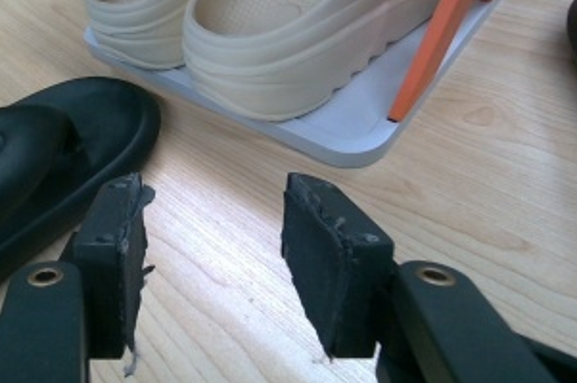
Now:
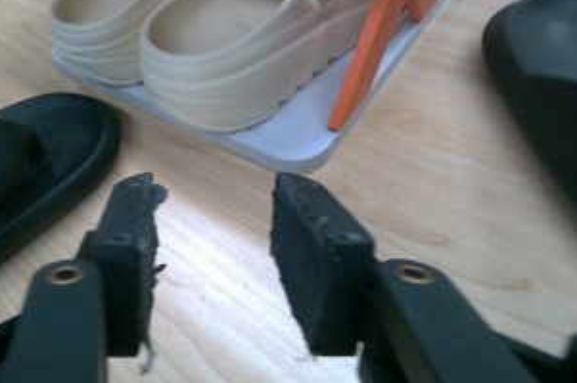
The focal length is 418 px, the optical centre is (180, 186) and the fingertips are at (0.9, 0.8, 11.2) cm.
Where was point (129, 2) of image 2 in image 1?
out of view
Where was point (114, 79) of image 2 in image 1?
[151, 63]
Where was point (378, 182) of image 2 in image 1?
[444, 179]
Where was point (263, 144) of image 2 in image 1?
[315, 134]
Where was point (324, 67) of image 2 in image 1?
[382, 51]
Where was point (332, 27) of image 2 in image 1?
[395, 7]
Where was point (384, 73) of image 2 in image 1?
[450, 57]
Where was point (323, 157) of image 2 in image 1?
[382, 150]
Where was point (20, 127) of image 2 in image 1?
[55, 112]
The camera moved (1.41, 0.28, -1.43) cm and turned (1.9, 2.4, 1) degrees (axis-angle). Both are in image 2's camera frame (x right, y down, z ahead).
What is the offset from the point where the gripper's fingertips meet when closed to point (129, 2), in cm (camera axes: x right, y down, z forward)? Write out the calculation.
In image 1: out of view, so can't triangulate
Estimated depth ~ 25.7 cm
Right of the camera = (x - centre x) * depth / focal length = (129 - 180) * 25.7 / 418 = -3.1 cm
Down from the camera = (y - centre y) * depth / focal length = (2 - 186) * 25.7 / 418 = -11.3 cm
Offset = (right, down, depth) - fingertips = (-3.1, -11.3, 25.7) - (0.9, 0.8, 11.2) = (-4.0, -12.1, 14.5) cm
Between the fingers? no
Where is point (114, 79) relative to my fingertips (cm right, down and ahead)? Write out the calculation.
In image 1: (151, 63)
Lens distortion: small
With the camera's turn undone = (151, 63) rotated by (-1.9, -2.4, -1) degrees = (132, 78)
Shift in x = 132 - 114 = 18 px
Pixels from centre = 132 - 180 = -48 px
Depth = (focal length * move right - pixels from centre * move ahead) / shift = (418 * 1.41 - (-48) * (-1.43)) / 18 = (589.38 - 68.64) / 18 = 520.74 / 18 = 28.9 cm
Right of the camera = (x - centre x) * depth / focal length = (114 - 180) * 28.9 / 418 = -4.6 cm
Down from the camera = (y - centre y) * depth / focal length = (79 - 186) * 28.9 / 418 = -7.4 cm
Offset = (right, down, depth) - fingertips = (-4.6, -7.4, 28.9) - (0.9, 0.8, 11.2) = (-5.5, -8.2, 17.7) cm
Between the fingers? no
